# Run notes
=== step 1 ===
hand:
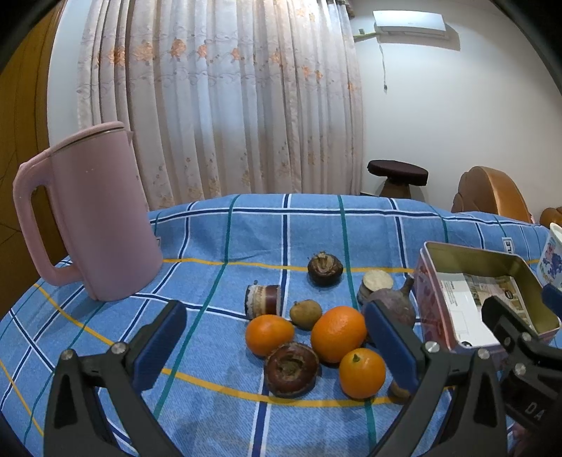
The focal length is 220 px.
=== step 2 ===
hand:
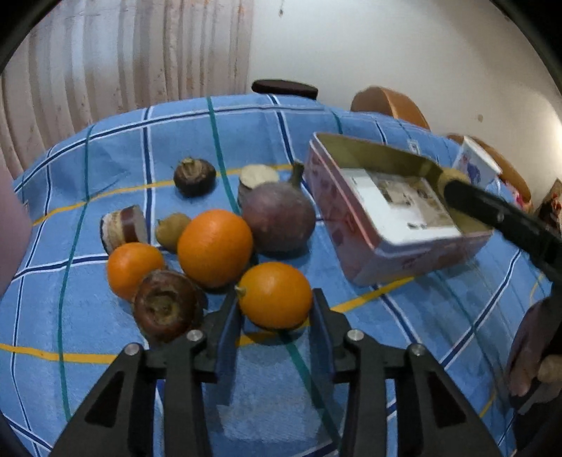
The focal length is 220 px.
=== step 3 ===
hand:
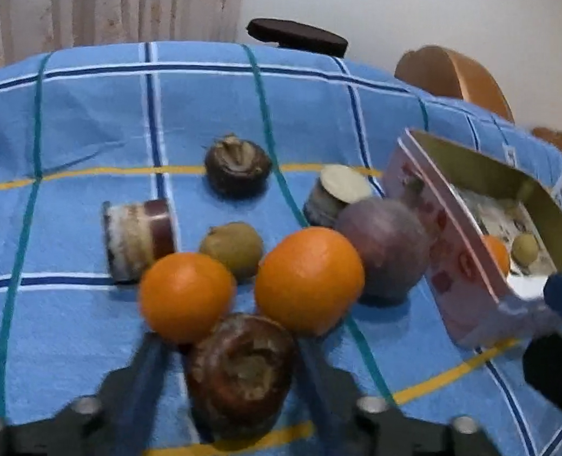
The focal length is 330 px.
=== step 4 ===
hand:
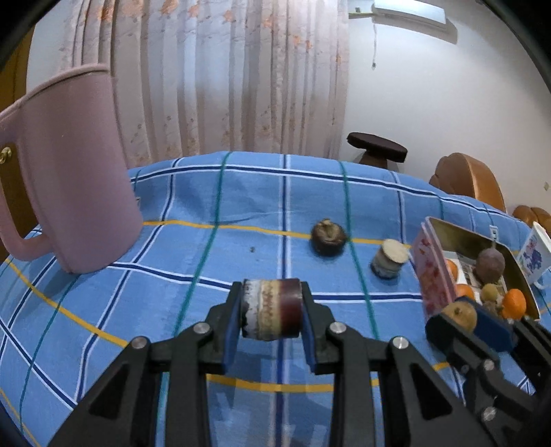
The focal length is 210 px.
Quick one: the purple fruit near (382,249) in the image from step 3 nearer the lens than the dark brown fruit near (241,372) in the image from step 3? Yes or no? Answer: No.
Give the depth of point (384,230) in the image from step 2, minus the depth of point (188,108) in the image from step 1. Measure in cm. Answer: -56.6 centimeters.
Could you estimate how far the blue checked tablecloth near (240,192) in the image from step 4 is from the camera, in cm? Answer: 24.7 centimeters.
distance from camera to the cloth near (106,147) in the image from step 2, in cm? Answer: 16.5 centimeters.
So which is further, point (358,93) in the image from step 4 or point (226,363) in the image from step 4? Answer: Point (358,93) in the image from step 4.
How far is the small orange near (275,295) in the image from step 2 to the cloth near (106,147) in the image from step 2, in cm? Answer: 23.5 centimeters.
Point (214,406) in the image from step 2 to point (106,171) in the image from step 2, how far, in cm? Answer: 23.5 centimeters.
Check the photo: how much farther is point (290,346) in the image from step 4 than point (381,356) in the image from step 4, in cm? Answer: 7.5 centimeters.
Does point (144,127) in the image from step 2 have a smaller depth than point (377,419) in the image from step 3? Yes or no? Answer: No.
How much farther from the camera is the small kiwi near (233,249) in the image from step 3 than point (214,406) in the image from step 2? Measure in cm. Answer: 5.7 centimeters.
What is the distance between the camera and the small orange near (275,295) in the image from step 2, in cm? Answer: 9.5 centimeters.
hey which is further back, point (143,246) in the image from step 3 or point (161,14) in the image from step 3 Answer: Point (161,14) in the image from step 3.
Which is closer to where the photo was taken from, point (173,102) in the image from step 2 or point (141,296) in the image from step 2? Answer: Point (141,296) in the image from step 2.
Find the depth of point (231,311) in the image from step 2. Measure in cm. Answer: 9.5 centimeters.
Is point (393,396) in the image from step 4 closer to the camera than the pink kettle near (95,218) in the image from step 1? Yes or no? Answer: Yes.
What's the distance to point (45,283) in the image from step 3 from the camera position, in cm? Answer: 12.0 centimeters.
